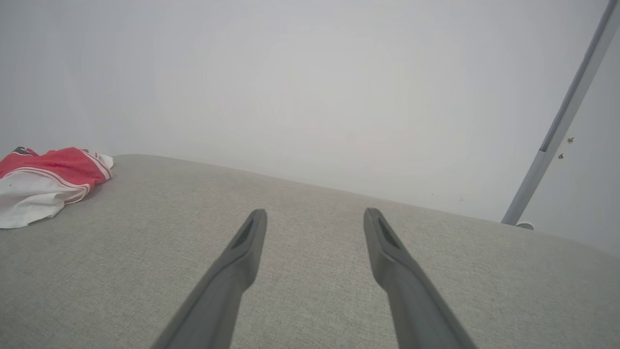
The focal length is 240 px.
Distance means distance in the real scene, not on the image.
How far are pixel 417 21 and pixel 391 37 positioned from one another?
5.2cm

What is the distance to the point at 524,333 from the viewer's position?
220mm

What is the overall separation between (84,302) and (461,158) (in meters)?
0.661

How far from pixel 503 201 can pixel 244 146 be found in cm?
66.0

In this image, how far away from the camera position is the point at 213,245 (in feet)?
0.980

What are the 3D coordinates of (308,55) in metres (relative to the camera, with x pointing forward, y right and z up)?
(0.520, -0.001, 0.259)

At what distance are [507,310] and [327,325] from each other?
7.62 inches

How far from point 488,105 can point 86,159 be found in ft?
2.506

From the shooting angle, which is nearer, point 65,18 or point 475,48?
point 475,48

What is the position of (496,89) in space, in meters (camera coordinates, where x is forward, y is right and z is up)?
(0.454, 0.365, 0.164)

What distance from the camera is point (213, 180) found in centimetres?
46.0

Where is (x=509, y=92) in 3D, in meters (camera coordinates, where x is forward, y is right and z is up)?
(0.450, 0.389, 0.159)

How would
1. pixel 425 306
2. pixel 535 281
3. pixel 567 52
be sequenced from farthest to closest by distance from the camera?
pixel 567 52, pixel 535 281, pixel 425 306

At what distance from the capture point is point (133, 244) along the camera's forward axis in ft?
0.981

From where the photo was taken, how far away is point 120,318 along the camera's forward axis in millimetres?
219

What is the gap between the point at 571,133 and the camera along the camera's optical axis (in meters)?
0.476

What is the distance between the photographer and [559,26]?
38.5 centimetres

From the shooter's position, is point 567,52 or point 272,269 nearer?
point 272,269

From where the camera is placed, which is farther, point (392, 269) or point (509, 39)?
point (509, 39)

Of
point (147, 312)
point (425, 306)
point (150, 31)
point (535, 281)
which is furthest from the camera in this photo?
point (150, 31)

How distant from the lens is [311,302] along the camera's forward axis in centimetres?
23.8

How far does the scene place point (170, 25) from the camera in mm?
572

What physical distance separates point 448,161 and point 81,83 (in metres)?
1.106
